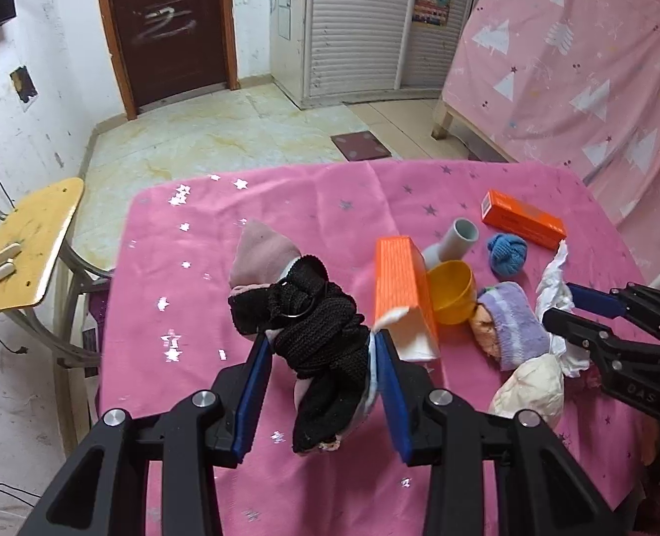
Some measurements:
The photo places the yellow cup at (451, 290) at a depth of seven inches.
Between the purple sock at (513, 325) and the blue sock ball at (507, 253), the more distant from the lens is the blue sock ball.
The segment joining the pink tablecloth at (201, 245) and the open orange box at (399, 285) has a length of six inches.
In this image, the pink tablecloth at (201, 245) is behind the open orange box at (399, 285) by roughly two inches.
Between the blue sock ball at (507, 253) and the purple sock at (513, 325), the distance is three inches.
